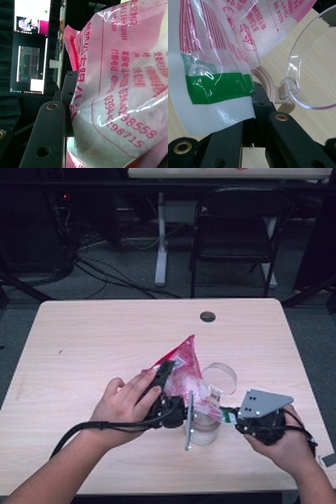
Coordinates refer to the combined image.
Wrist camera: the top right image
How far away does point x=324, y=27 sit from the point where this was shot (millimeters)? Approximately 138 mm
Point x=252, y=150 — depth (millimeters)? Approximately 208 mm
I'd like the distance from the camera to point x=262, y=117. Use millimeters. Approximately 82 mm
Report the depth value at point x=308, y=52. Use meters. Approximately 0.153 m
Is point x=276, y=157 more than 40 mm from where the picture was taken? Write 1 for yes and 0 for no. 1
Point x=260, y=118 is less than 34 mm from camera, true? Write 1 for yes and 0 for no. 0
